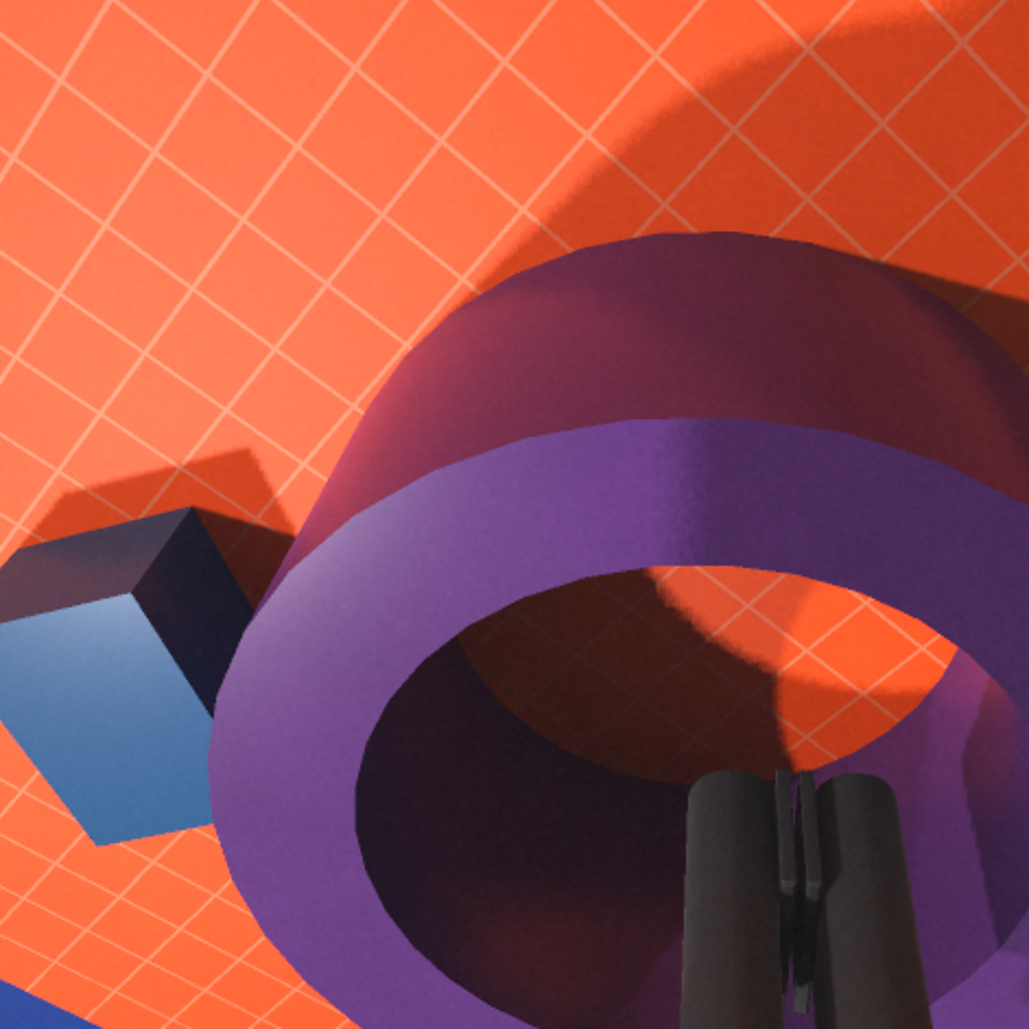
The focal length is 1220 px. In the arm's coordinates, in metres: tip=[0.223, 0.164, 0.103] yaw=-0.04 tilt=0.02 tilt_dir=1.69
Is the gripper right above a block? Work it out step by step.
Block: pixel (110, 667)
Spot straight below the gripper: (773, 561)
Error right in the picture ≈ -0.087 m
Error up in the picture ≈ -0.005 m
Picture right, in the arm's axes = (cos(yaw), sin(yaw)) = (cos(-0.04), sin(-0.04)) = (0.999, -0.040)
Picture up, in the arm's axes = (-sin(yaw), cos(yaw)) = (0.040, 0.999)
Move = error right · picture right + error up · picture up = -0.087 · (0.999, -0.040) + (-0.005) · (0.040, 0.999) = (-0.087, -0.002) m
Goal = tip + move = (0.223, 0.164) + (-0.087, -0.002) = (0.136, 0.162) m
Length of the move = √((-0.087)² + (-0.002)²) = 0.087 m
Lined up (within 0.02 m)? 0.087 ≥ 0.02, so no
